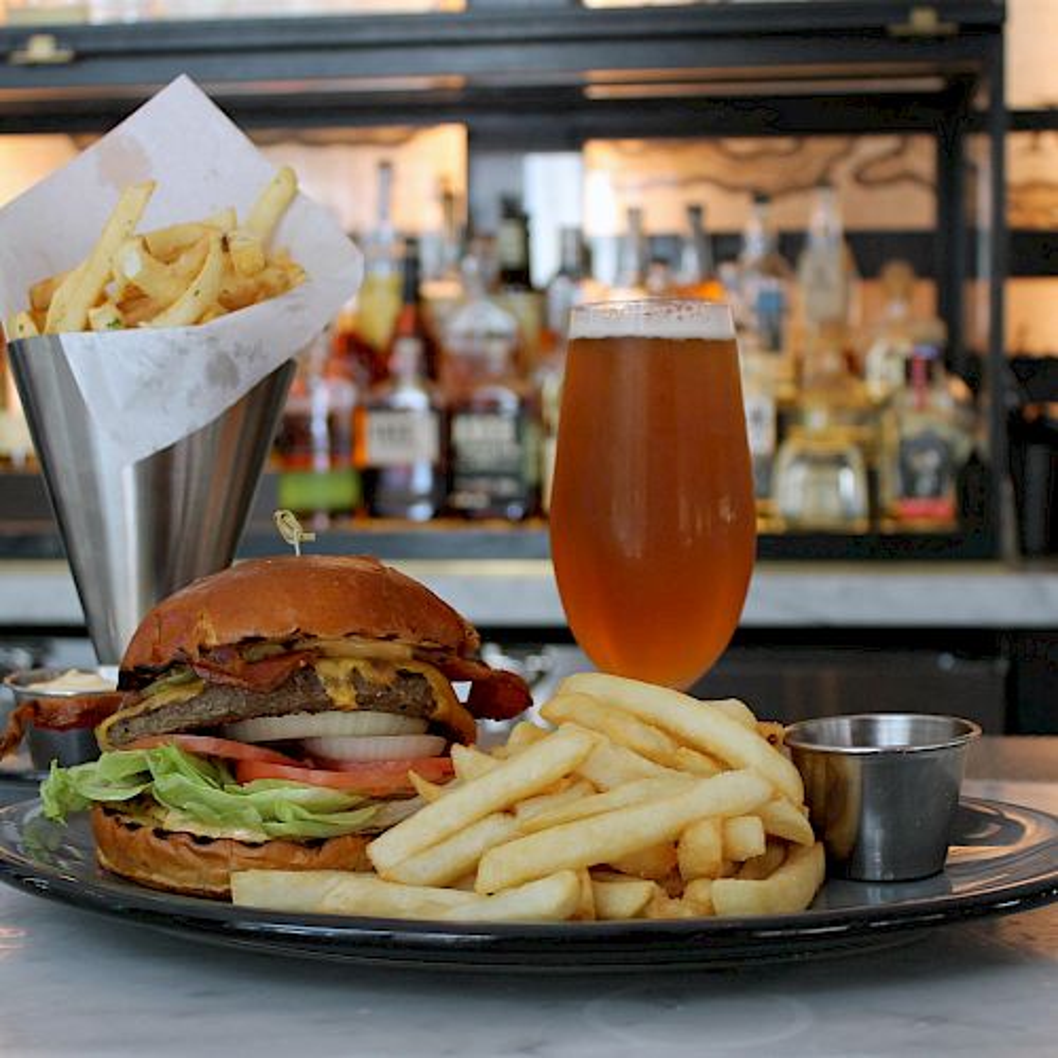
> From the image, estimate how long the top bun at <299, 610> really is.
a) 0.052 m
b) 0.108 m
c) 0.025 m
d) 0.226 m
b) 0.108 m
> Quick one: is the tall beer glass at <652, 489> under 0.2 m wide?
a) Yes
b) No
a) Yes
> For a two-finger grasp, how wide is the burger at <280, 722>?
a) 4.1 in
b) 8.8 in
a) 4.1 in
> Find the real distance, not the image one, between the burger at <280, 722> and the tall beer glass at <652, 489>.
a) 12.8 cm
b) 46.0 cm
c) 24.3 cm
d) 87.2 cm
c) 24.3 cm
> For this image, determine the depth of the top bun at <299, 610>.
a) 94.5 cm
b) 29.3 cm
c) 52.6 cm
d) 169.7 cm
a) 94.5 cm
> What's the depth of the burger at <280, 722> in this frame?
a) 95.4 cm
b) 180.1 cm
a) 95.4 cm
